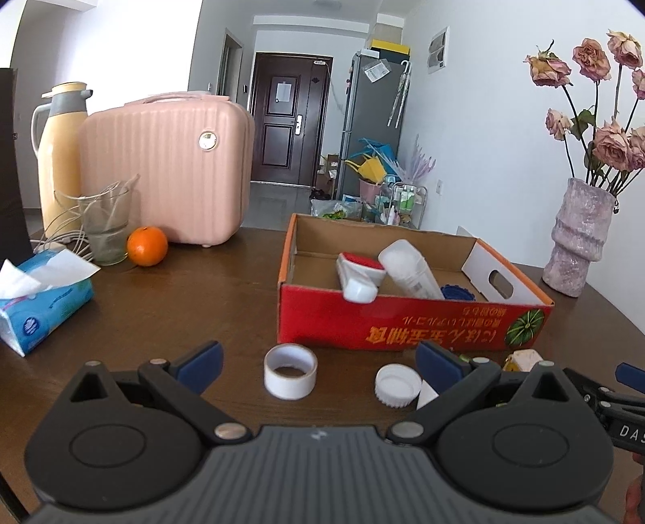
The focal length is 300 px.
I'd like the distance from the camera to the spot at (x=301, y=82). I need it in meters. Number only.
3.96
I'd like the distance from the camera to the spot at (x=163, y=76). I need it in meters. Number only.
2.02
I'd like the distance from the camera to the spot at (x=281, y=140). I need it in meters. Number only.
4.34
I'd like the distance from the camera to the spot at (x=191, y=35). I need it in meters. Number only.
1.88
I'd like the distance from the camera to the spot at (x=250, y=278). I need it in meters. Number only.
0.40
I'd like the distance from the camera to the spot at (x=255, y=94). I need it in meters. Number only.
4.02
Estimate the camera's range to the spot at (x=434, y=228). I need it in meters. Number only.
1.80
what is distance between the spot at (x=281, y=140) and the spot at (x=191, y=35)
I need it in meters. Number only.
2.51
